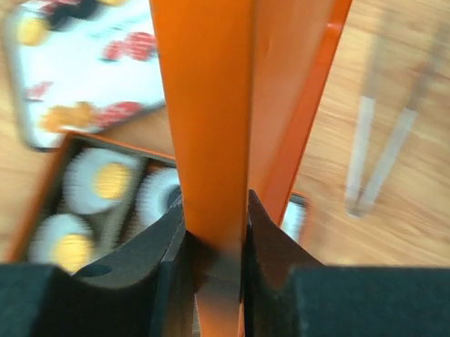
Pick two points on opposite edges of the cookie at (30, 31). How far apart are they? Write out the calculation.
Physical size: about 4.8 cm
Endpoints: (17, 31), (47, 31)
Size in the image = 47 - 17 = 30 px
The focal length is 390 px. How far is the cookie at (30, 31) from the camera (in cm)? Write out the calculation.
Depth = focal length * physical size / size in the image = 390 * 4.8 / 30 = 62.4 cm
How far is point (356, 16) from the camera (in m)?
0.535
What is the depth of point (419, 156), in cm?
46.6
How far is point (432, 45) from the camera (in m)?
0.507
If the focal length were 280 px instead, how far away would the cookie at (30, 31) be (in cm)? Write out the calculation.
Depth = focal length * physical size / size in the image = 280 * 4.8 / 30 = 44.8 cm
